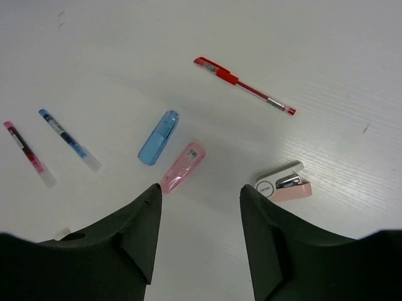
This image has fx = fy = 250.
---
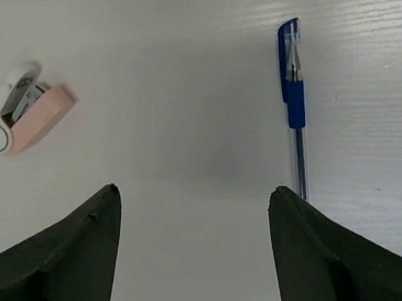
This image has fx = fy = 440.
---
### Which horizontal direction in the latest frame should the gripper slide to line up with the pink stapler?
left

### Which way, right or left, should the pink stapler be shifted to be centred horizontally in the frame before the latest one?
left

